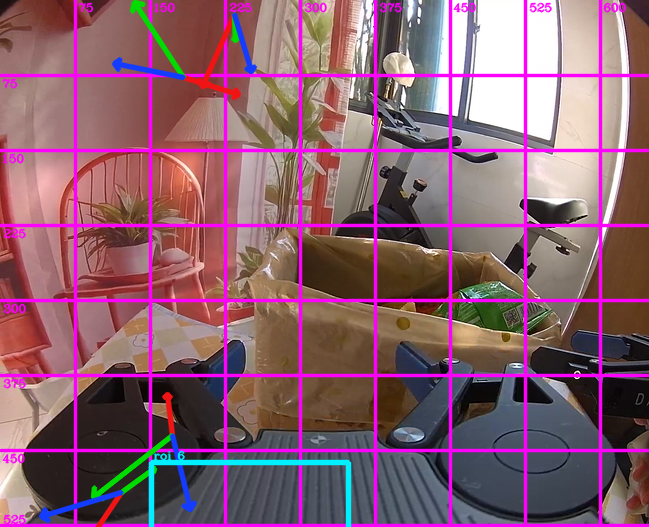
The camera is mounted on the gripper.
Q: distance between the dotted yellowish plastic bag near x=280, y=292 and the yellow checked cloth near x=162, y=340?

341 millimetres.

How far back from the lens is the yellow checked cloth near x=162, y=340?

451 millimetres.

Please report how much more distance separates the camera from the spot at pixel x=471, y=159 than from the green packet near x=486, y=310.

776 millimetres.

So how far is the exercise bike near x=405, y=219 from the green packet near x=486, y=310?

924 millimetres.

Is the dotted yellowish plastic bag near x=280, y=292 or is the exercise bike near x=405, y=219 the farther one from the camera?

The exercise bike.

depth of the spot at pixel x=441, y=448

53 millimetres.

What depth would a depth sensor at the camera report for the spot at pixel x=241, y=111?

686 millimetres.

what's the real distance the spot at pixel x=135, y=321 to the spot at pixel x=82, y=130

432 millimetres.

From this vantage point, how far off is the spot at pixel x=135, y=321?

482 millimetres.

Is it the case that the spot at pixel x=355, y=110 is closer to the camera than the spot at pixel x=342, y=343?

No.

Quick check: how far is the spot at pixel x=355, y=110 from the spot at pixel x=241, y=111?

805 millimetres.

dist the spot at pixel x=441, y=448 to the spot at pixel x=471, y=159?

1224 millimetres.

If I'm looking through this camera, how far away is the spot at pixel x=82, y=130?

451 millimetres.

